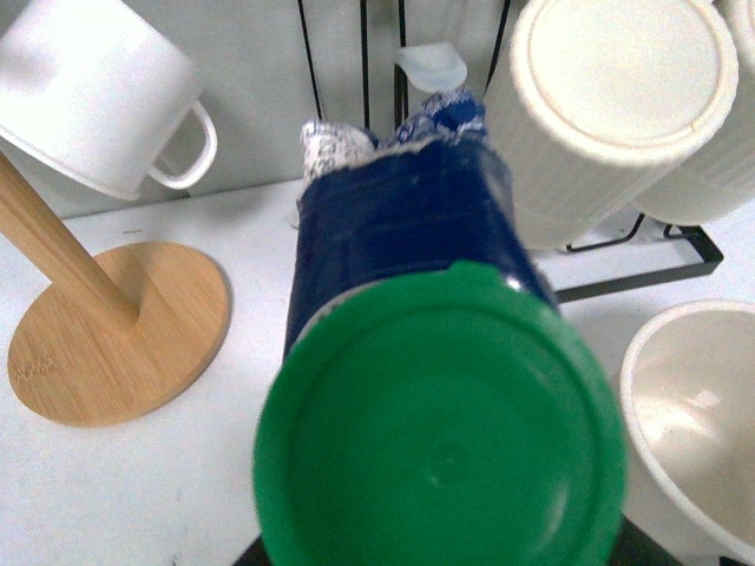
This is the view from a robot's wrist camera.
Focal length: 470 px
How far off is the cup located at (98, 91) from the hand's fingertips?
166 mm away.
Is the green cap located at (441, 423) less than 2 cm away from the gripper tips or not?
no
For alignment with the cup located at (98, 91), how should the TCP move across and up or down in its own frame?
It's 113 mm left and 46 mm up.
